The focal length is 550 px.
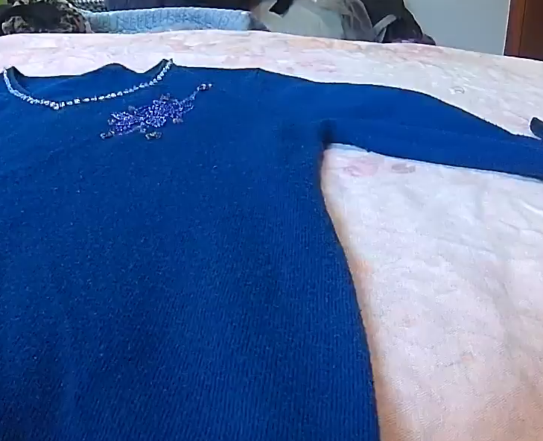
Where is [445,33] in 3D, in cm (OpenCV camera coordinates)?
(70.6, -79.0, 211.5)

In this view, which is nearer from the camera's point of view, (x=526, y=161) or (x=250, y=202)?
(x=250, y=202)

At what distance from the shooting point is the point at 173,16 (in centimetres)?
95.9

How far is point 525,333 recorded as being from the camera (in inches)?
7.60

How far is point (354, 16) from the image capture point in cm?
181.0

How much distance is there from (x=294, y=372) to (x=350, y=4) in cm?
184.3

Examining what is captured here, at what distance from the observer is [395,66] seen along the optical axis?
583mm

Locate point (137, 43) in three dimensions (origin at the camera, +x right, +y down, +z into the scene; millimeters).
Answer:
(-163, -229, 663)

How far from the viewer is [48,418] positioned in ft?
0.461

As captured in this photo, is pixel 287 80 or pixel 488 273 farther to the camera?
pixel 287 80

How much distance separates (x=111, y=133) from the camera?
13.58 inches

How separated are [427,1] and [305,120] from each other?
2009 millimetres

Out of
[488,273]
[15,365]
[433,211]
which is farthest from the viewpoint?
[433,211]

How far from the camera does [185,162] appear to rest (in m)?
0.299

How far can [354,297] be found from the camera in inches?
7.57

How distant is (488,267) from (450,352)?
66 millimetres

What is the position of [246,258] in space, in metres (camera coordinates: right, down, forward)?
(-0.009, 0.014, 0.208)

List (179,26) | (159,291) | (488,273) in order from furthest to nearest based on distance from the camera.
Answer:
(179,26)
(488,273)
(159,291)

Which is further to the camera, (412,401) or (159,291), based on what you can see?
(159,291)

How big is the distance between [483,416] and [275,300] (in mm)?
79

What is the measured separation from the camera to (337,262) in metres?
0.211

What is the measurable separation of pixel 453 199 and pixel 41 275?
0.211 metres

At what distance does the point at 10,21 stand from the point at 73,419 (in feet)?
2.689
